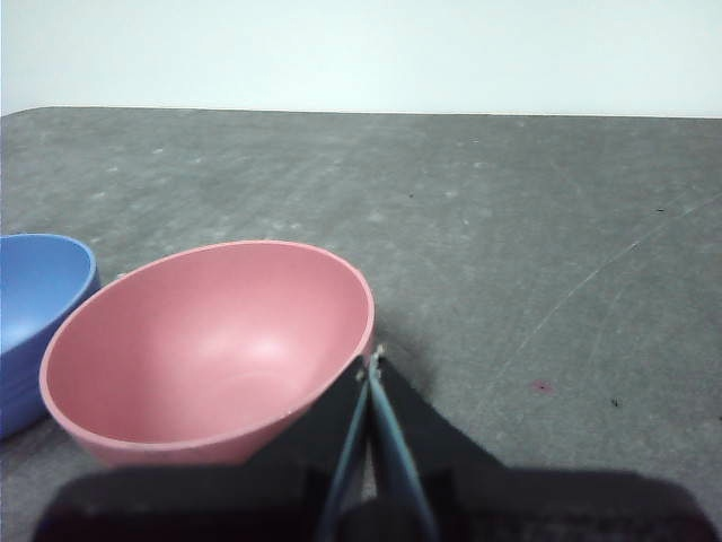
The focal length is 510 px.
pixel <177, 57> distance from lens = 828 mm
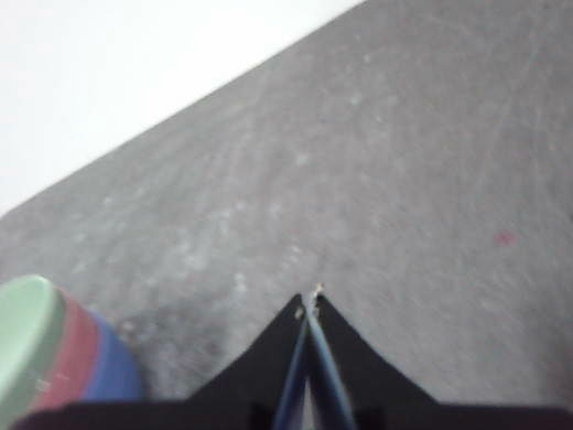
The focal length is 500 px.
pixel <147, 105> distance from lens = 856 mm
